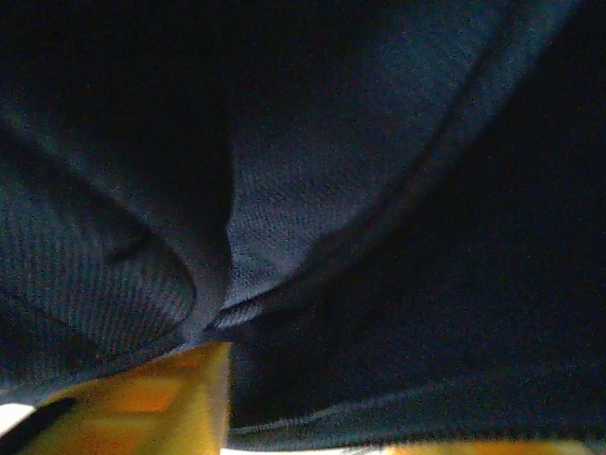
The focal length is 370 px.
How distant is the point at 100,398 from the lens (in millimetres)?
64

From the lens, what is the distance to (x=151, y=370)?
74 mm

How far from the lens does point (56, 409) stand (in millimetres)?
60

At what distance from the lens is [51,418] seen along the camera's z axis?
0.058 meters

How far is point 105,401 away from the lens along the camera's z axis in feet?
0.208
